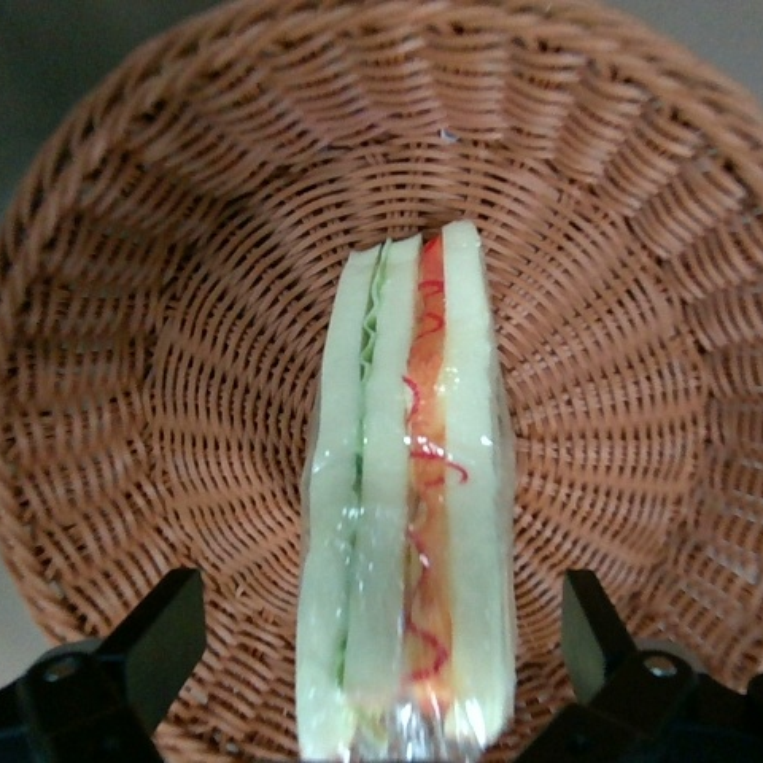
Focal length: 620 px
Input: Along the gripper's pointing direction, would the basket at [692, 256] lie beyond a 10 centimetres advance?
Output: no
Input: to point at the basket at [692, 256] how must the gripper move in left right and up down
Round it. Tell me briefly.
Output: Just 10 centimetres to the right and 9 centimetres up.
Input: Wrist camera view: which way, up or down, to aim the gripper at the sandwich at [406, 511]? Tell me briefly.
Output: Move up in the image.
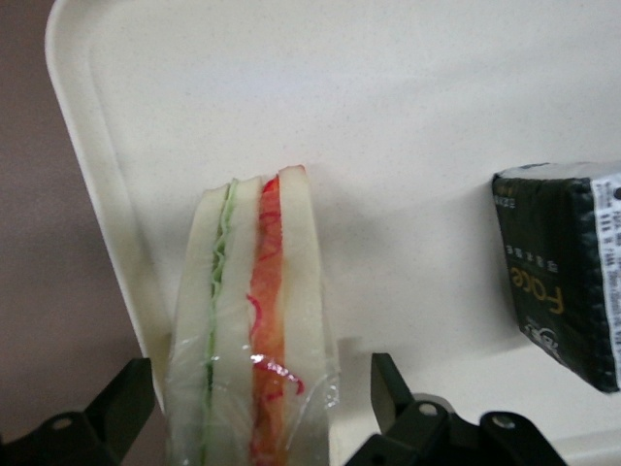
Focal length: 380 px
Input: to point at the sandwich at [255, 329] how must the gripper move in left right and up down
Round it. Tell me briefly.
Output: Just 0 centimetres to the left and 3 centimetres up.
